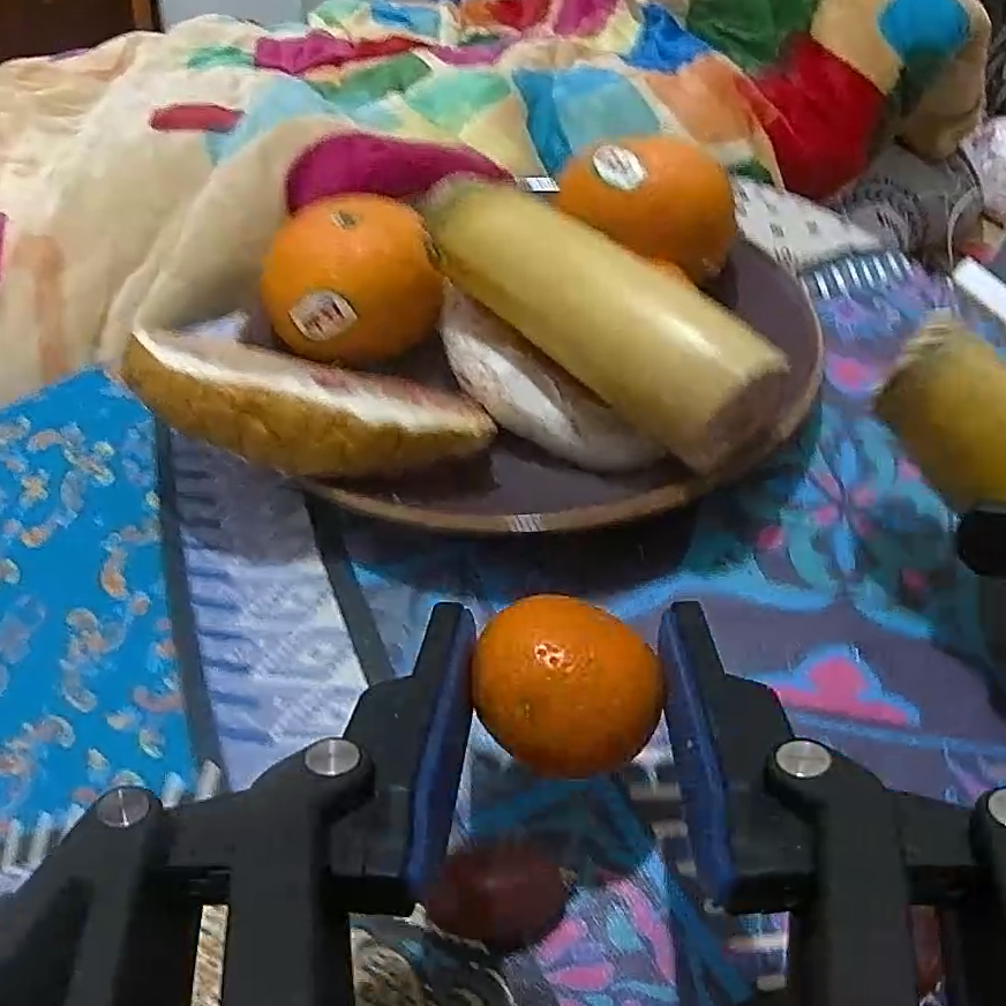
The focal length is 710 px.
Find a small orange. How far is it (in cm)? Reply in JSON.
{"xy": [569, 685], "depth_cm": 10.1}
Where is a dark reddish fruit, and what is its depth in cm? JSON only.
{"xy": [497, 898], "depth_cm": 10.7}
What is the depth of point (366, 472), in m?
0.17
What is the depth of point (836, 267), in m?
0.28
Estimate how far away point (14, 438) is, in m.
0.20
